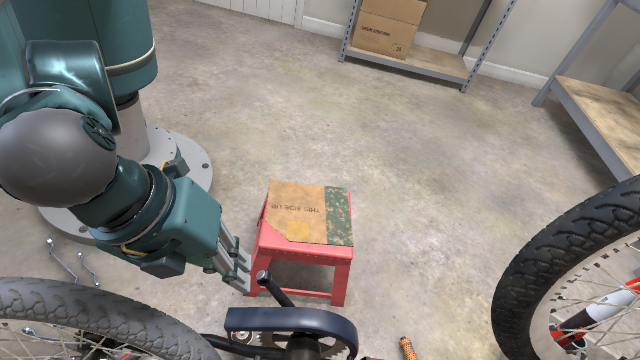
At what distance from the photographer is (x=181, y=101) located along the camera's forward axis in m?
1.62

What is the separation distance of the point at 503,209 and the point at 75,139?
1631mm

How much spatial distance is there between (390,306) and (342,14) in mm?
2099

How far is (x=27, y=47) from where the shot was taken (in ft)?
0.98

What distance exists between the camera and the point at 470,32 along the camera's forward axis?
2375mm

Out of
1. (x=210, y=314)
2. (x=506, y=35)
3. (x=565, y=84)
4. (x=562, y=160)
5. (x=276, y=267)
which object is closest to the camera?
(x=210, y=314)

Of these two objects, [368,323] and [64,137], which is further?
[368,323]

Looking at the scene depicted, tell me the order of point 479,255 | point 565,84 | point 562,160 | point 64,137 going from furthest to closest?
point 565,84 > point 562,160 > point 479,255 > point 64,137

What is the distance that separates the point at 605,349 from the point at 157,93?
1.99 meters

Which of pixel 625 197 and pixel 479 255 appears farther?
pixel 479 255

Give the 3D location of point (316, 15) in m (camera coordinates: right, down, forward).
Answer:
(-0.026, -1.212, 2.446)

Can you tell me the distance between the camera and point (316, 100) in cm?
186.0

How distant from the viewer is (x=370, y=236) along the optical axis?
4.142ft

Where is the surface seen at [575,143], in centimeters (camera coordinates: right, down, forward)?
(159.9, -22.8, 207.8)

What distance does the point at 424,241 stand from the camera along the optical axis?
129.5cm

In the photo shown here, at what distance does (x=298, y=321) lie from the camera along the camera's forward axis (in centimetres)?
47.3

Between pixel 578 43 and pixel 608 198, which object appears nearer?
pixel 608 198

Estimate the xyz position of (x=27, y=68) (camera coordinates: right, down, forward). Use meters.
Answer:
(-0.260, -0.099, 0.295)

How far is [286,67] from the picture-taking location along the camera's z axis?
6.760 ft

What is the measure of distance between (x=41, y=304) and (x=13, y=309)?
0.03 metres

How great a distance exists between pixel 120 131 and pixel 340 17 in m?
2.40

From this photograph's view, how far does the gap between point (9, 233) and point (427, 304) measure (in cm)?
133.2

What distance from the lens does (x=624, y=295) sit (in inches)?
18.63
